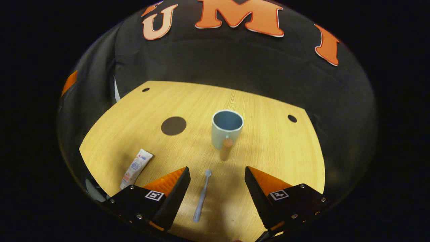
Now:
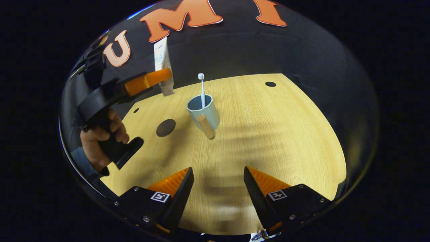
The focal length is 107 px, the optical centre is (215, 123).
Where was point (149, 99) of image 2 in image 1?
[164, 83]
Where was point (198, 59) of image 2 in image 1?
[234, 64]
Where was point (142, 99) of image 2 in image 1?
[157, 80]
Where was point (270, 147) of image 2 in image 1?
hidden
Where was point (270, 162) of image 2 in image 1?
hidden
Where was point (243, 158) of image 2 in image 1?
hidden
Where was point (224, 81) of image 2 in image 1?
[250, 97]
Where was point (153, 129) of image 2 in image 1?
[158, 121]
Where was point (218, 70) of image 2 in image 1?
[247, 83]
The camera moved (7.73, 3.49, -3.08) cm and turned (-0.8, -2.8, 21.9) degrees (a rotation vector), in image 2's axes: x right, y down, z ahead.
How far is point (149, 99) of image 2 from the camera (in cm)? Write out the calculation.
Match in image 1: (164, 83)
Lens distortion: too large to triangulate
Depth ≈ 62.7 cm
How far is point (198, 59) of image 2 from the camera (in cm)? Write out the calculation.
Match in image 1: (234, 64)
Lens distortion: too large to triangulate
Depth ≈ 43.1 cm
